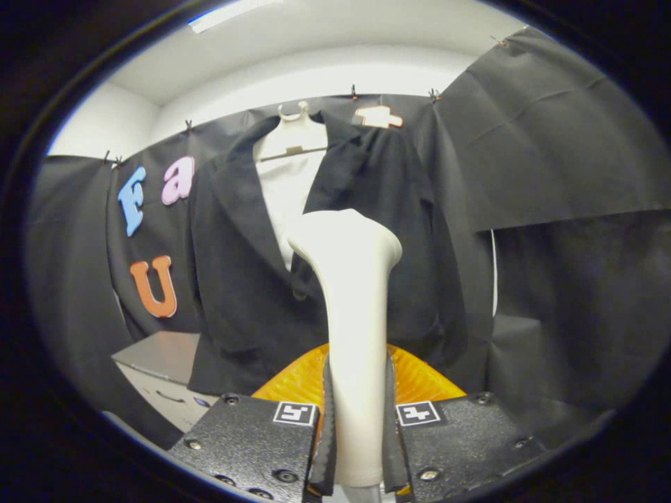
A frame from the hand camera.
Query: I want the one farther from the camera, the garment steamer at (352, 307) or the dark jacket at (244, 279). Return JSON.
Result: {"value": "dark jacket"}
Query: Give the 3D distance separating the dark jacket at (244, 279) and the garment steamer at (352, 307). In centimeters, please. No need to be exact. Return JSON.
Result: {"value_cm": 21}
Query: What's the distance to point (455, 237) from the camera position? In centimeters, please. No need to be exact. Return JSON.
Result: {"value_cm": 78}
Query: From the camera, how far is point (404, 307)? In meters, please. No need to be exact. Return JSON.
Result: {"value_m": 0.27}
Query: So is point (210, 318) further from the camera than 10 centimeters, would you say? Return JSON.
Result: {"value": true}
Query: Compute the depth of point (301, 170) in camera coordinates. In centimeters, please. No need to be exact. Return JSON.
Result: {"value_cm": 31}
